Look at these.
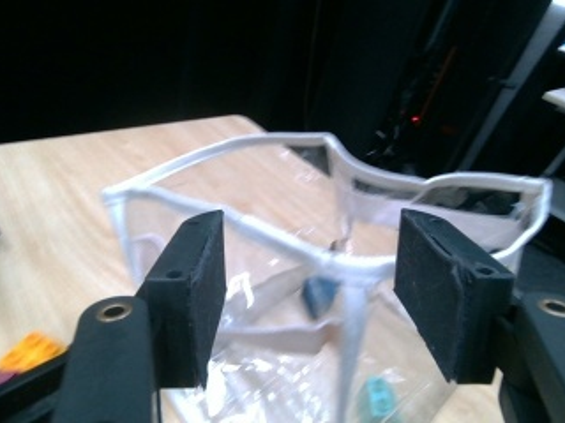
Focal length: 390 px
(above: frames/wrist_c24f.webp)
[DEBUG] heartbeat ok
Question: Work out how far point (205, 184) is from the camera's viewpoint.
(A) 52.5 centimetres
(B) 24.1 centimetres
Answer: A

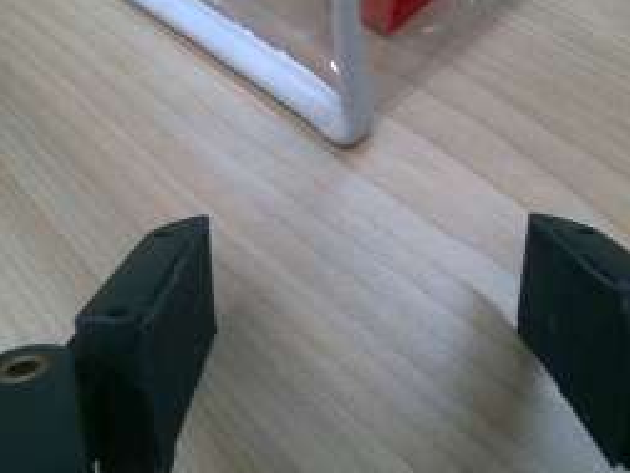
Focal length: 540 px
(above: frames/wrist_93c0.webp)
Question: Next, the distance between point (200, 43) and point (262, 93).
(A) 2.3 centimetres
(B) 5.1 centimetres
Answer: A

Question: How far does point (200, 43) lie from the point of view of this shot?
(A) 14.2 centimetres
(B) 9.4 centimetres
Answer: A

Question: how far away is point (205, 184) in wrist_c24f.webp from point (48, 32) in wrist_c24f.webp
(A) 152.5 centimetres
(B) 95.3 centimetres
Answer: B

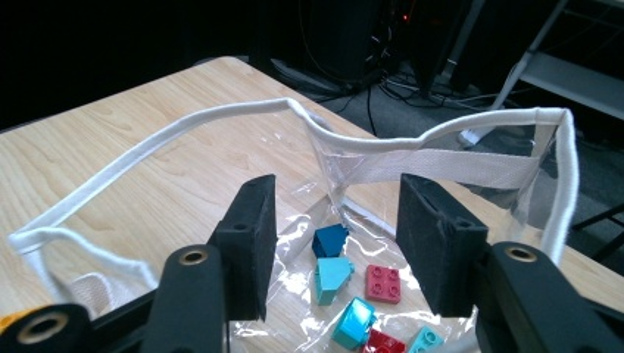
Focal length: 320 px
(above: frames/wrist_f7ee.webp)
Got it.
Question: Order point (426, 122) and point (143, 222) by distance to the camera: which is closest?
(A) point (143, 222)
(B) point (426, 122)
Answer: A

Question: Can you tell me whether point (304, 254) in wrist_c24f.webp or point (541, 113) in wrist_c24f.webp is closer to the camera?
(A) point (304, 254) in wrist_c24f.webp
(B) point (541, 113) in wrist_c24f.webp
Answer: A

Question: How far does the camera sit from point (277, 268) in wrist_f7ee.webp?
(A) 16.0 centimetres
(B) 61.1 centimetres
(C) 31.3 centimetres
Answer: C

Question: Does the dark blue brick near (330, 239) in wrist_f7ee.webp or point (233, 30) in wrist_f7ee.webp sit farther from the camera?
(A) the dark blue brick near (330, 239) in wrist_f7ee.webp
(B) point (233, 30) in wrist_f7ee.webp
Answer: B

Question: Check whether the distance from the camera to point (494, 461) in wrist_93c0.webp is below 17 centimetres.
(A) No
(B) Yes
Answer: B

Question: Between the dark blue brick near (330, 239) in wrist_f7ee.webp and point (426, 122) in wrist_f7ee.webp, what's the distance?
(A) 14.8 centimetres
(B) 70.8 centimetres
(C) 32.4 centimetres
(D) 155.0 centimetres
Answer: D

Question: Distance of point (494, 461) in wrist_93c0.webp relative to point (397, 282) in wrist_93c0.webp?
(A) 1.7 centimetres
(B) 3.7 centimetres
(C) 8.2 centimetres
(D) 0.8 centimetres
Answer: B

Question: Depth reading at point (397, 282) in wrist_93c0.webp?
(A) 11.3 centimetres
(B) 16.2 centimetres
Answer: A

